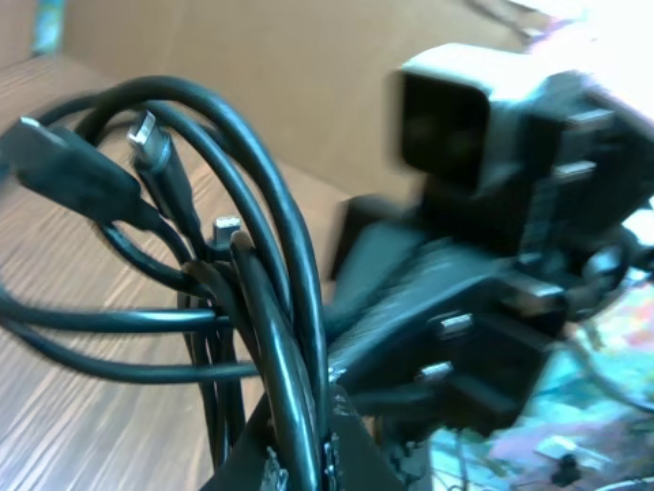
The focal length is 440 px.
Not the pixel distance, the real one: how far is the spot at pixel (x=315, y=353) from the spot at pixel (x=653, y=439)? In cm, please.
181.9
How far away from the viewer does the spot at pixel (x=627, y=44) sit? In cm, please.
79.7
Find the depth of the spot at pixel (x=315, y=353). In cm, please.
8.2
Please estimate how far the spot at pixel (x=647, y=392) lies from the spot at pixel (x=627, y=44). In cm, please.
103.1
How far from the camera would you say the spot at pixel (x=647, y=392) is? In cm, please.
131.6
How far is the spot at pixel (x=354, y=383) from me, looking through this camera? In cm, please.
14.4
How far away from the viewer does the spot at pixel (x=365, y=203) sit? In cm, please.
19.4
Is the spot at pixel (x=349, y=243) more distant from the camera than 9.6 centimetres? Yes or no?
yes
